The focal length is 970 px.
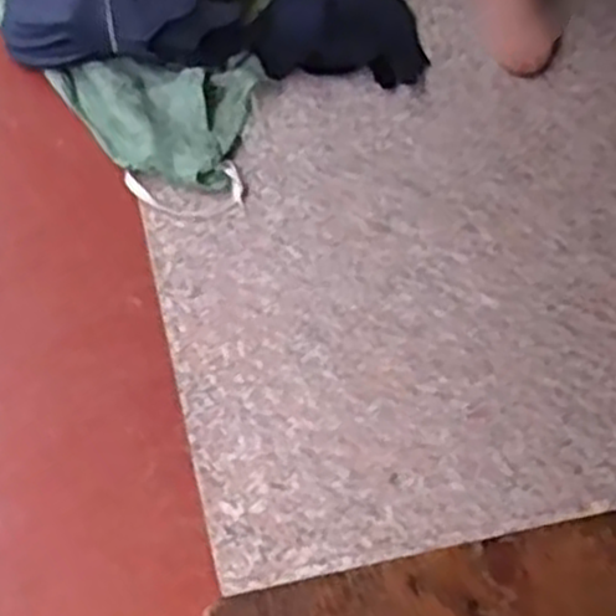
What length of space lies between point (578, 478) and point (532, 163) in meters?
0.425

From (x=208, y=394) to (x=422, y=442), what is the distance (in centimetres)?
22.4

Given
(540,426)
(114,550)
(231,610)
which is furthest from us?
(540,426)

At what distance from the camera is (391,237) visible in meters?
1.119

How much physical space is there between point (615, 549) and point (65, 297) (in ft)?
2.389

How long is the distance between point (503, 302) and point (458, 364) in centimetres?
9.8

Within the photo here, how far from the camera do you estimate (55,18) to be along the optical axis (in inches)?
47.33

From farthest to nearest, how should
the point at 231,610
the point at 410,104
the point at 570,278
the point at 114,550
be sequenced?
1. the point at 410,104
2. the point at 570,278
3. the point at 114,550
4. the point at 231,610

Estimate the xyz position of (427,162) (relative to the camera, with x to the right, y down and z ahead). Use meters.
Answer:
(0.145, -0.176, 1.196)

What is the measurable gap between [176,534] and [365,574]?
0.479 metres

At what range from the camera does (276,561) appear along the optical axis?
0.891 m

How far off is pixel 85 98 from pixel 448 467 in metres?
0.649

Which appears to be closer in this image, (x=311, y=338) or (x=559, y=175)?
(x=311, y=338)

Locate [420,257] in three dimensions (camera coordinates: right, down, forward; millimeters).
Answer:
(127, -56, 1105)

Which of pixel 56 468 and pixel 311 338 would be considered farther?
pixel 311 338

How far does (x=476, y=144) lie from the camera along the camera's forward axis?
1226mm

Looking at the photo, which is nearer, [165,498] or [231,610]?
[231,610]

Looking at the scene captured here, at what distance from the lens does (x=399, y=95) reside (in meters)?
1.256

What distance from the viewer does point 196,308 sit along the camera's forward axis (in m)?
1.060

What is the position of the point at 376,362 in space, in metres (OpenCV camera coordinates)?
(0.073, 0.057, 1.024)

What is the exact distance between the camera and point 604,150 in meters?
1.223

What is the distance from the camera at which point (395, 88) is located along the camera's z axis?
1.259m

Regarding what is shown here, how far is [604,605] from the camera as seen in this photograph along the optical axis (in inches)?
17.59
